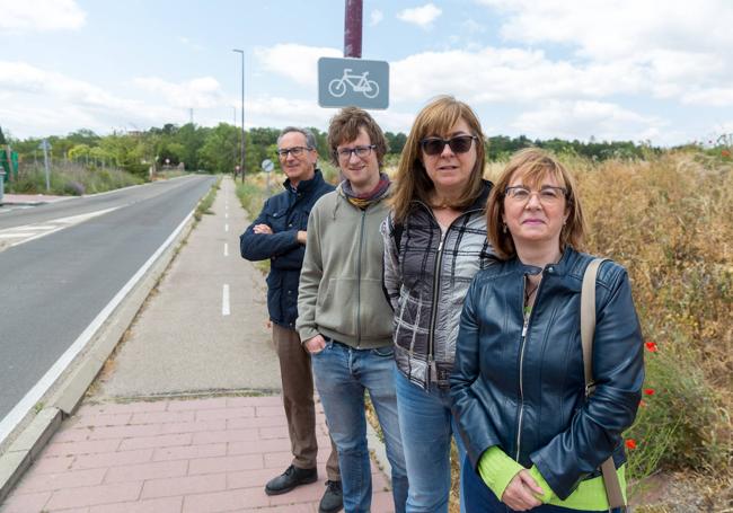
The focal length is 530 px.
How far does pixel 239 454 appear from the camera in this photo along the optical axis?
3479 millimetres

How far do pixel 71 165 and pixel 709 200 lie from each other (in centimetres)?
4429

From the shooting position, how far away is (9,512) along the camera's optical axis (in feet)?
9.32

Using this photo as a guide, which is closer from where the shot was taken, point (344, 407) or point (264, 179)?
point (344, 407)

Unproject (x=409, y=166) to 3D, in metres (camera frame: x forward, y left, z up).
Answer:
(1.98, -0.16, 0.34)

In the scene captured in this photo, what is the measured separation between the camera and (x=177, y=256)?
1178 cm

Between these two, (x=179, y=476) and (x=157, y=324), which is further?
(x=157, y=324)

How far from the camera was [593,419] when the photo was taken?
1391 millimetres

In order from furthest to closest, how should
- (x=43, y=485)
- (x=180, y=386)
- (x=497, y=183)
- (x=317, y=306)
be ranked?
(x=180, y=386) → (x=43, y=485) → (x=317, y=306) → (x=497, y=183)

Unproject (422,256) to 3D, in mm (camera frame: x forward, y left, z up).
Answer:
(1892, -198, 0)

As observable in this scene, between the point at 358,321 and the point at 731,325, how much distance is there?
2980 mm

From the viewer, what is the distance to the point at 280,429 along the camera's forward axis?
386 centimetres

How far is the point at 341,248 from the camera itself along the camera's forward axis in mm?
2318

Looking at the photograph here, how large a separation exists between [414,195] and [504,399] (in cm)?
81

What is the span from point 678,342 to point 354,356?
2.25 meters

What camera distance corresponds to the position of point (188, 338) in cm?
593

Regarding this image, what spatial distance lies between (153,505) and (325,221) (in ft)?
6.12

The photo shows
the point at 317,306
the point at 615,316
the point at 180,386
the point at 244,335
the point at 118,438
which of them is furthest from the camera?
the point at 244,335

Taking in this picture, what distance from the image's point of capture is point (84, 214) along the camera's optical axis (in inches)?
796

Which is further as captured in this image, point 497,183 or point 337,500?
point 337,500

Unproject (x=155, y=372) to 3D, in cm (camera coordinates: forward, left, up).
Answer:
(489, 194, -106)

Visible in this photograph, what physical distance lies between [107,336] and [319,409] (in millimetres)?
2918

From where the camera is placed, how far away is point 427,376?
1.90 m
